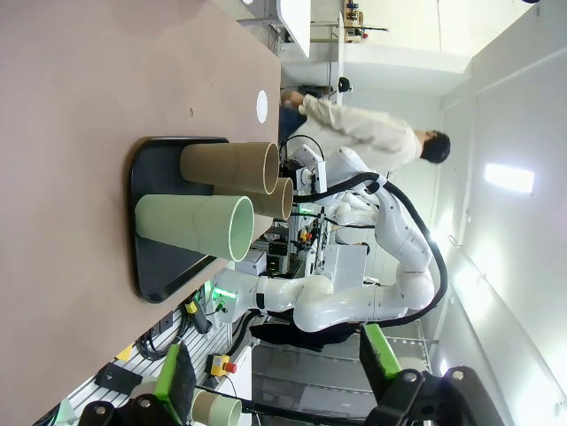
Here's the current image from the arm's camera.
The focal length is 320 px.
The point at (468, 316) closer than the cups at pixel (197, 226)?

no

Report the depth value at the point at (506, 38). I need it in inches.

98.9

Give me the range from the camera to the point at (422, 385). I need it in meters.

0.087

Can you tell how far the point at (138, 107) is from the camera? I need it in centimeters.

40.6

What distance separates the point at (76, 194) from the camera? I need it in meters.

0.323

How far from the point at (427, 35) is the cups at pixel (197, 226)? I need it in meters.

4.618

